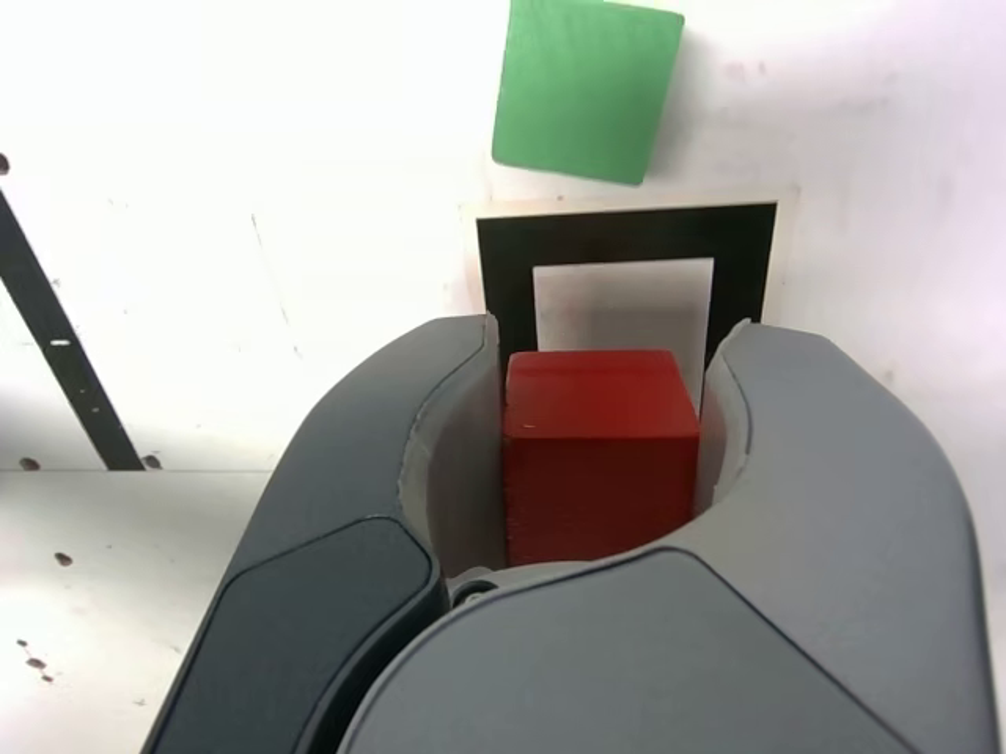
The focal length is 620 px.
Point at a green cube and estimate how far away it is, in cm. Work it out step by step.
Location: (588, 63)
Endpoints: (502, 76), (663, 99)
Size in pixels = √((663 − 502)² + (99 − 76)²) = 163 px
Physical size ≈ 3.9 cm
Depth = focal length × physical size / size in pixels = 620 × 3.9 / 163 = 14.8 cm
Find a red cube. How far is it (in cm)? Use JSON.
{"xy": [599, 423], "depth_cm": 12.4}
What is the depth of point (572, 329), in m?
0.226
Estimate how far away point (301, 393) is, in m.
0.253
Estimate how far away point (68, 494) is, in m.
0.300
